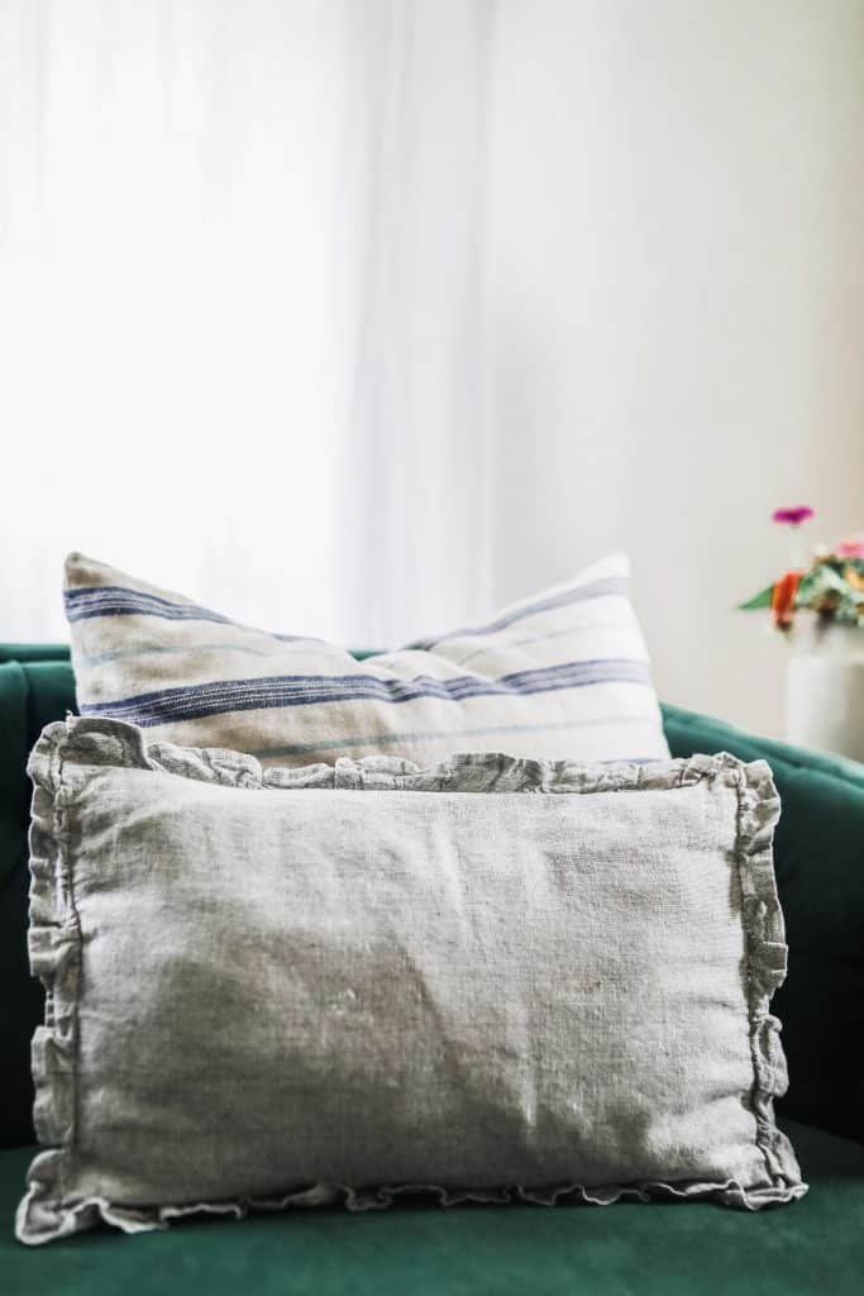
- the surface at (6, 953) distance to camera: 1.598 m
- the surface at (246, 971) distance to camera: 1.379 m
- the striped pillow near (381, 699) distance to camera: 1.633 m
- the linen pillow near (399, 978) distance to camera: 1.393 m
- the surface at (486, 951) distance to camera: 1.413 m
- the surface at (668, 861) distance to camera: 1.486 m
